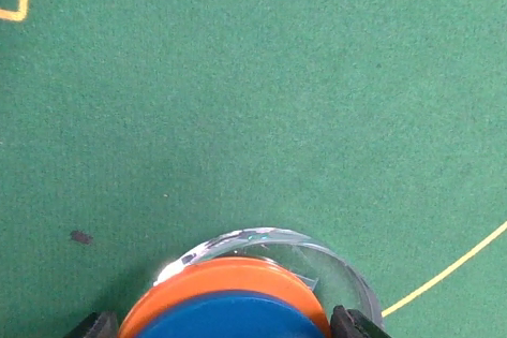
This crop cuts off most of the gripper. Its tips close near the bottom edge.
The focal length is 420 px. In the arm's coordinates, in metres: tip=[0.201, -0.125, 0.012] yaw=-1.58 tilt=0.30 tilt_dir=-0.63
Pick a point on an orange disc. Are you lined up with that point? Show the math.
Orange disc: at (252, 275)
Going straight down, the gripper lands at: (224, 336)
Error right in the picture ~ 0.005 m
Error up in the picture ~ 0.016 m
Picture right, in the arm's axes = (cos(yaw), sin(yaw)) = (cos(-1.58), sin(-1.58)) = (-0.009, -1.000)
Picture up, in the arm's axes = (-sin(yaw), cos(yaw)) = (1.000, -0.009)
Move = error right * picture right + error up * picture up = 0.005 * (-0.009, -1.000) + 0.016 * (1.000, -0.009) = (0.016, -0.005) m
New position = tip + move = (0.201, -0.125) + (0.016, -0.005) = (0.217, -0.130) m
Distance to move = sqrt(0.016**2 + (-0.005)**2) = 0.017 m
Lined up (within 0.02 m)? 0.017 < 0.02, so yes
